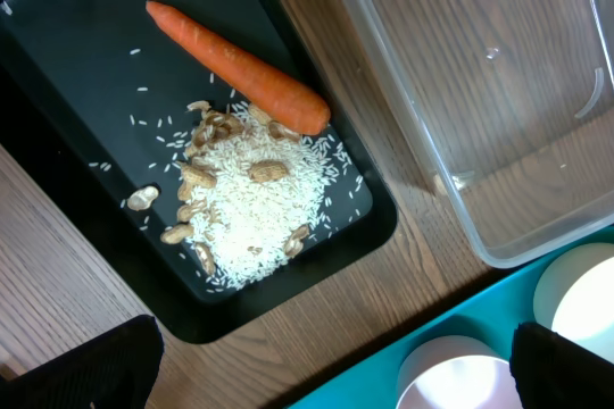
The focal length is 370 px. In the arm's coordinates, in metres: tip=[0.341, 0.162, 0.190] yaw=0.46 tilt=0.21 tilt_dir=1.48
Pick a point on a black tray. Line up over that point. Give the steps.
Black tray: pixel (39, 108)
Spot straight below the gripper: (308, 181)
Error right in the picture ≈ -0.184 m
Error up in the picture ≈ 0.053 m
Picture right, in the arm's axes = (cos(yaw), sin(yaw)) = (cos(0.46), sin(0.46)) = (0.896, 0.444)
Picture up, in the arm's axes = (-sin(yaw), cos(yaw)) = (-0.444, 0.896)
Move = error right · picture right + error up · picture up = -0.184 · (0.896, 0.444) + 0.053 · (-0.444, 0.896) = (-0.188, -0.034) m
New position = tip + move = (0.341, 0.162) + (-0.188, -0.034) = (0.153, 0.128) m
Length of the move = √((-0.188)² + (-0.034)²) = 0.191 m
Lined up before moving (within 0.02 m)? 0.191 ≥ 0.02, so no
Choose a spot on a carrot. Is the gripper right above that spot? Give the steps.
Carrot: pixel (274, 91)
Spot straight below the gripper: (308, 181)
Error right in the picture ≈ -0.022 m
Error up in the picture ≈ 0.064 m
Picture right, in the arm's axes = (cos(yaw), sin(yaw)) = (cos(0.46), sin(0.46)) = (0.896, 0.444)
Picture up, in the arm's axes = (-sin(yaw), cos(yaw)) = (-0.444, 0.896)
Move = error right · picture right + error up · picture up = -0.022 · (0.896, 0.444) + 0.064 · (-0.444, 0.896) = (-0.048, 0.048) m
New position = tip + move = (0.341, 0.162) + (-0.048, 0.048) = (0.293, 0.210) m
Length of the move = √((-0.048)² + 0.048²) = 0.068 m
Lined up (within 0.02 m)? 0.068 ≥ 0.02, so no
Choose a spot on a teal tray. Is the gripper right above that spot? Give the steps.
Teal tray: pixel (487, 318)
Spot straight below the gripper: (308, 181)
Error right in the picture ≈ 0.160 m
Error up in the picture ≈ -0.130 m
Picture right, in the arm's axes = (cos(yaw), sin(yaw)) = (cos(0.46), sin(0.46)) = (0.896, 0.444)
Picture up, in the arm's axes = (-sin(yaw), cos(yaw)) = (-0.444, 0.896)
Move = error right · picture right + error up · picture up = 0.160 · (0.896, 0.444) + (-0.130) · (-0.444, 0.896) = (0.201, -0.045) m
New position = tip + move = (0.341, 0.162) + (0.201, -0.045) = (0.542, 0.117) m
Length of the move = √(0.201² + (-0.045)²) = 0.206 m
Lined up (within 0.02 m)? 0.206 ≥ 0.02, so no
